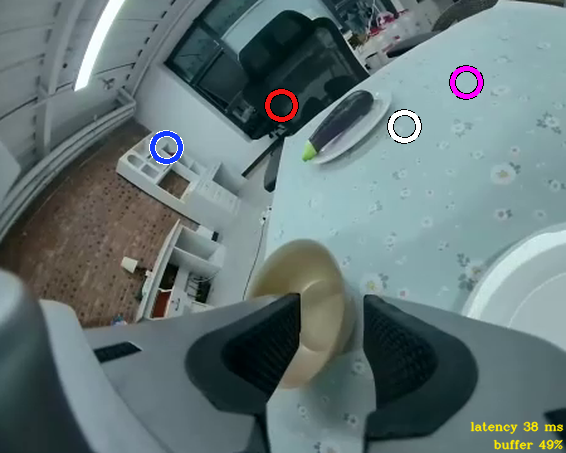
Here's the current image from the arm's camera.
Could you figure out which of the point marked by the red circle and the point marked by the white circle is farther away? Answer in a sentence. The point marked by the red circle lies farther out.
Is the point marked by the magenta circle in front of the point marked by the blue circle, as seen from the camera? Yes
